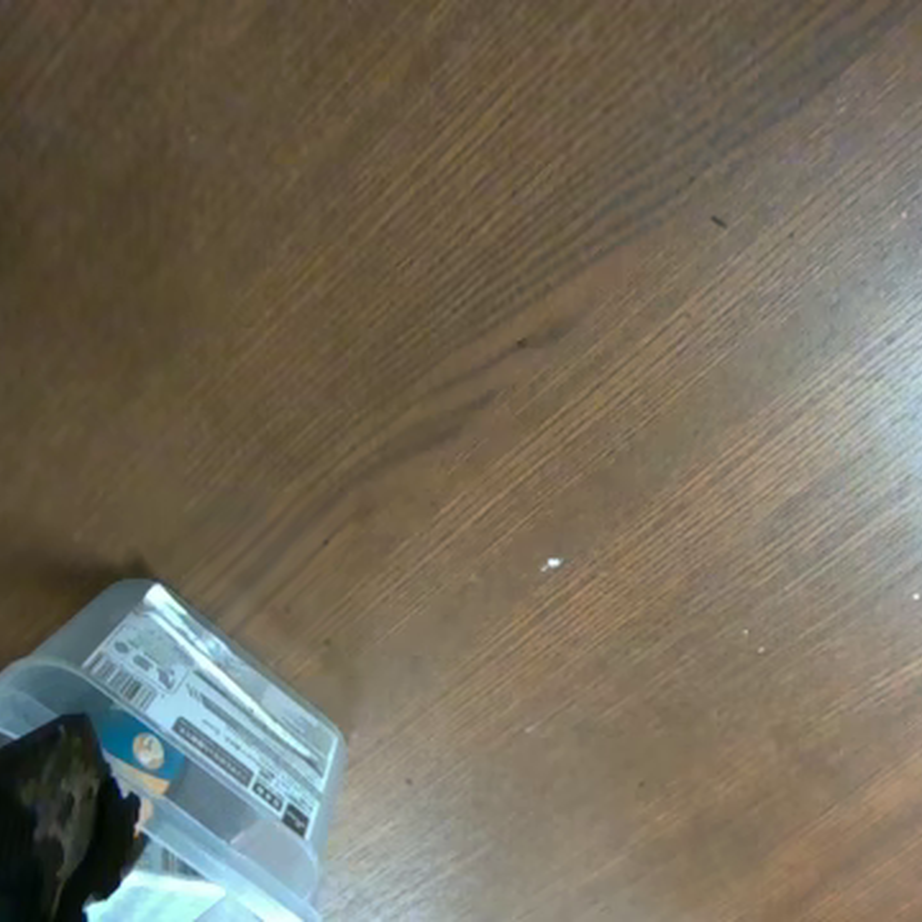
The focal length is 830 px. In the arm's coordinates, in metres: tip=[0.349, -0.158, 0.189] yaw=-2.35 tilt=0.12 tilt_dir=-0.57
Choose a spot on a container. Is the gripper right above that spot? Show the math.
Container: pixel (224, 751)
Spot straight below the gripper: (523, 384)
Error right in the picture: about -0.096 m
Error up in the picture: about -0.112 m
Picture right, in the arm's axes = (cos(yaw), sin(yaw)) = (cos(-2.35), sin(-2.35)) = (-0.703, -0.711)
Picture up, in the arm's axes = (-sin(yaw), cos(yaw)) = (0.711, -0.703)
Move = error right * picture right + error up * picture up = -0.096 * (-0.703, -0.711) + (-0.112) * (0.711, -0.703) = (-0.012, 0.147) m
New position = tip + move = (0.349, -0.158) + (-0.012, 0.147) = (0.337, -0.011) m
Length of the move = sqrt((-0.012)^2 + 0.147^2) = 0.147 m
Lined up (within 0.02 m)? 0.147 >= 0.02, so no
